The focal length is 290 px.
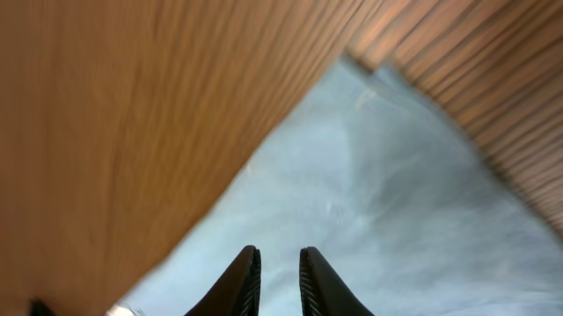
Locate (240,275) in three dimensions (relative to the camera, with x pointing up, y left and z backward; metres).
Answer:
(-0.029, 0.009, -0.070)

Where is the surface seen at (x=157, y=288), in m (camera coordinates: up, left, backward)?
(-0.154, 0.142, -0.332)

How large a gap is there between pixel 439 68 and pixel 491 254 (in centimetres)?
10.3

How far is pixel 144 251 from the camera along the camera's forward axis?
12.51 inches

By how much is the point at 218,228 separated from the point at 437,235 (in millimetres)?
164

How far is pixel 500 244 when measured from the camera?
0.146 m

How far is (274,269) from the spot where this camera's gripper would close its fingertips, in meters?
0.147

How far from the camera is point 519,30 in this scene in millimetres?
113

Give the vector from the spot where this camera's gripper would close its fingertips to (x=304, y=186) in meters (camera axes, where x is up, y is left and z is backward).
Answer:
(0.015, -0.017, -0.092)

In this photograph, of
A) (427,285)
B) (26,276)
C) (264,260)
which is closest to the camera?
(427,285)

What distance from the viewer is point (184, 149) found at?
0.225 meters

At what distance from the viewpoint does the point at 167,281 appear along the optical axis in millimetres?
315

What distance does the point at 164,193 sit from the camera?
0.260 m

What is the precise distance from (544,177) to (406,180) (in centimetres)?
5.7

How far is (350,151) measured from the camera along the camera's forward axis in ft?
0.533

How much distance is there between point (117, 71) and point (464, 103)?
0.783 feet

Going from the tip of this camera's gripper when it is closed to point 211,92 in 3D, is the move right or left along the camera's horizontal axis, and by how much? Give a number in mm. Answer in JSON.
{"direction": "left", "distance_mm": 45}

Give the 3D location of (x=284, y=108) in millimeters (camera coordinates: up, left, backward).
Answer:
(29, -3, -172)

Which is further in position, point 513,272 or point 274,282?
point 274,282

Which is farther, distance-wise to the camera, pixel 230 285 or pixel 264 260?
pixel 264 260

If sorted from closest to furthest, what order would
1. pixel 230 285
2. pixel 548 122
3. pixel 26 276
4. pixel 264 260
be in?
pixel 230 285
pixel 548 122
pixel 264 260
pixel 26 276

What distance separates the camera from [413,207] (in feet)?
0.524

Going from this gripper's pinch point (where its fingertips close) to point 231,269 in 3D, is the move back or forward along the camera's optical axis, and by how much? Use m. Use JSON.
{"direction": "back", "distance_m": 0.021}

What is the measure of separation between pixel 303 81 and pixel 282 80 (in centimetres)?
1.3

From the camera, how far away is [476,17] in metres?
0.117

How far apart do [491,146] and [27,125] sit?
1.434 feet
